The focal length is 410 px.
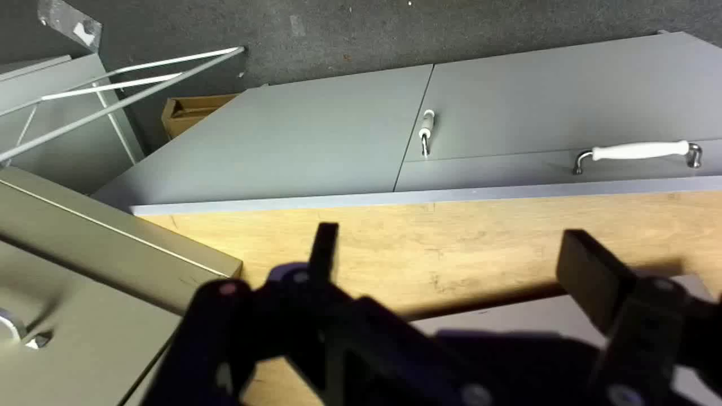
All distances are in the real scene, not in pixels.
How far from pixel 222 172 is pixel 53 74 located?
1.06 m

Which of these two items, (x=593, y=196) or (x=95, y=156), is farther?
(x=95, y=156)

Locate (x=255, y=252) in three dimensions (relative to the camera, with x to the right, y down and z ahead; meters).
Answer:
(-0.163, 0.073, 0.626)

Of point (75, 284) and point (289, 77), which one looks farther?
point (289, 77)

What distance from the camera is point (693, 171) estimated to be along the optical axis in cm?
46.5

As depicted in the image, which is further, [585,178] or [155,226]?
[155,226]

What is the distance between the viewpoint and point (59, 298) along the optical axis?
0.52 metres

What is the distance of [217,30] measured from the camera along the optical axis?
4.467ft

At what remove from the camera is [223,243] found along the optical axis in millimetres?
630

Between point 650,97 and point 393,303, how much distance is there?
1.727 feet

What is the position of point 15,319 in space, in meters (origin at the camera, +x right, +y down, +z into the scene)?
(-0.400, 0.132, 0.477)

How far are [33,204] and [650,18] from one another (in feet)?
4.69

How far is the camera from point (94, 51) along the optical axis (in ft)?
4.90

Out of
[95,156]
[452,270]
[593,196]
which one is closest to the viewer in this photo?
[593,196]

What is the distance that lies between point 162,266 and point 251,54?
98.8cm

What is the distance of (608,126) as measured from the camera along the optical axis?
609 mm

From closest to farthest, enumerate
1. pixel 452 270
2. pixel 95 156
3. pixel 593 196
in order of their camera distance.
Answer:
pixel 593 196 < pixel 452 270 < pixel 95 156

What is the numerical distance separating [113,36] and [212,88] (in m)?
0.38

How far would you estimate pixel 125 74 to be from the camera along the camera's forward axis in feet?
4.99

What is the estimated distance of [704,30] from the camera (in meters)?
1.09

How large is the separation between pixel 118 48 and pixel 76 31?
15.1cm

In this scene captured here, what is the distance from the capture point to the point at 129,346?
499 millimetres

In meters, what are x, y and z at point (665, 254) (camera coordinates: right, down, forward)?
(0.354, 0.058, 0.485)
